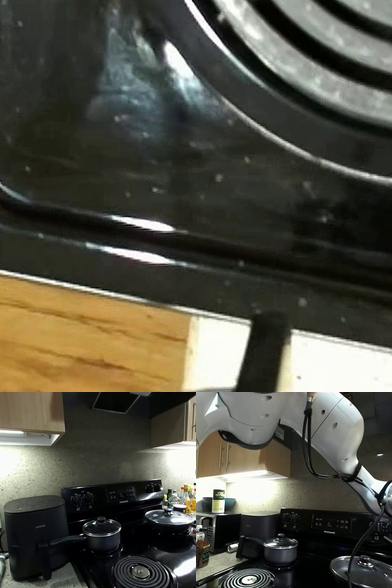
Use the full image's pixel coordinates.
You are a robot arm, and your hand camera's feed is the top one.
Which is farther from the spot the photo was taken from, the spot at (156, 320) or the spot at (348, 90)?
spot at (156, 320)

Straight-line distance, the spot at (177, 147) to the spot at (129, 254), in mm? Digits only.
34

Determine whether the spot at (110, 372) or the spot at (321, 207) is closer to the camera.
spot at (321, 207)

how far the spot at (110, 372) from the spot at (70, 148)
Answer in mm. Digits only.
1078

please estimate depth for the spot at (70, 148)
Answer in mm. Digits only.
243

